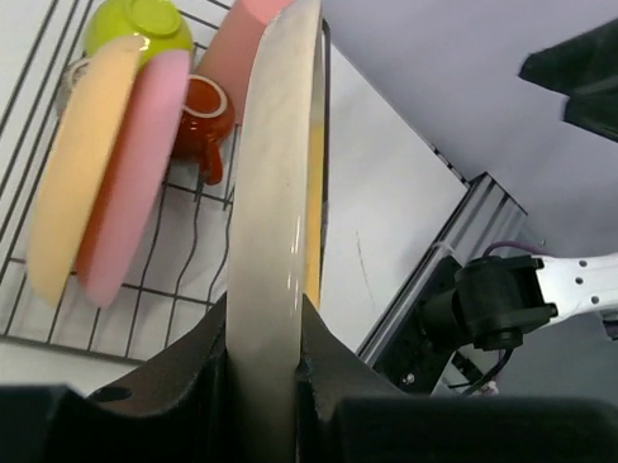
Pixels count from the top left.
Query: Is pixel (117,32) more than 44 inches from where the picture was taken?
Result: no
Query: Between pixel (299,92) and pixel (550,56), what's closest to the camera? Reply in plain English.
Result: pixel (299,92)
Query: Could you estimate how far pixel (96,156) is from the camera? Reply in plain English.
Result: Roughly 10.3 inches from the viewpoint.
Query: Distance of pixel (285,337) from the lens? Reply in plain English.
Result: 3.7 inches.
Query: Between pixel (72,128) and pixel (200,195), which is further from where the shot was taken? Reply in plain English.
Result: Pixel (200,195) sits farther back.
